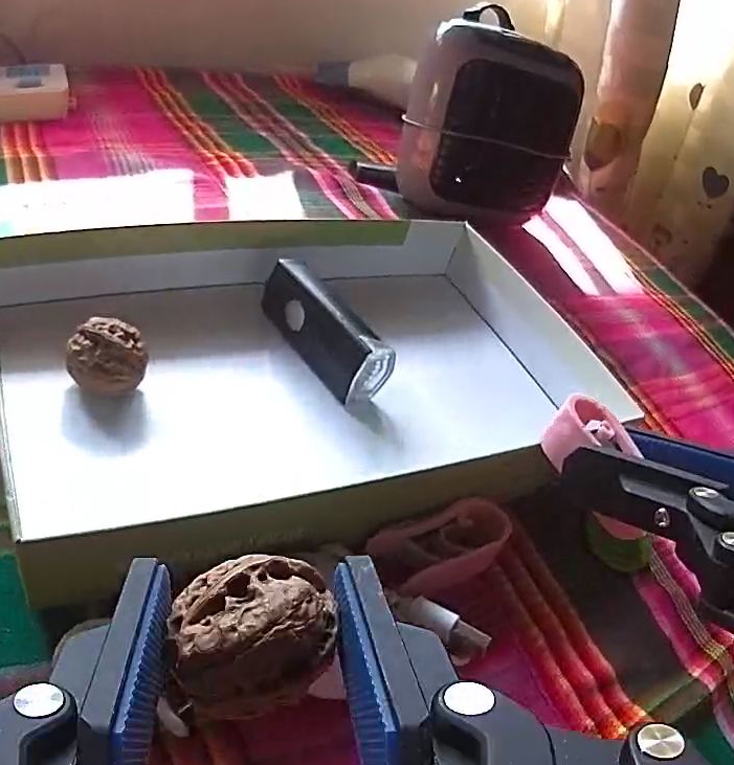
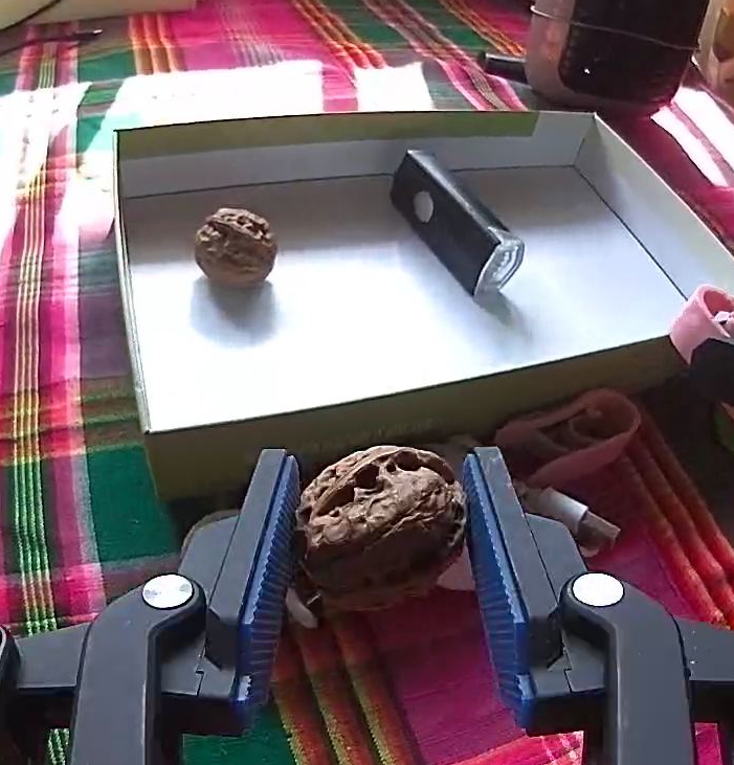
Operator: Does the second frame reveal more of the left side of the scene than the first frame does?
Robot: Yes.
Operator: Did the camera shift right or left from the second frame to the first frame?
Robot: Right.
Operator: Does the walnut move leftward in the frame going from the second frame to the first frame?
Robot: Yes.
